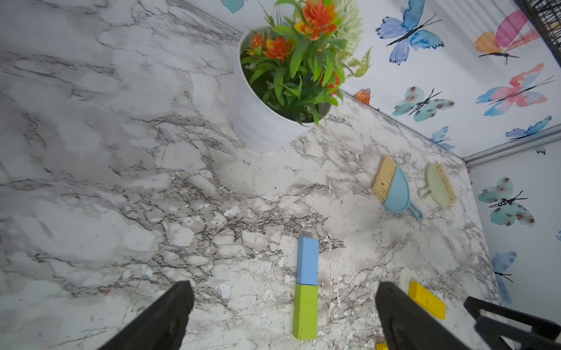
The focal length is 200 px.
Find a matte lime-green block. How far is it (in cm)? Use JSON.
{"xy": [304, 327], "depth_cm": 26.2}
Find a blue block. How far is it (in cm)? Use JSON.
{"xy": [308, 244], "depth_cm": 29.8}
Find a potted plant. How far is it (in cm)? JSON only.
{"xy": [294, 60], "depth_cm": 15.4}
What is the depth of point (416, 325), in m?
0.07
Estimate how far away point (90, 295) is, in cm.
19.3
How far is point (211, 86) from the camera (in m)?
0.32
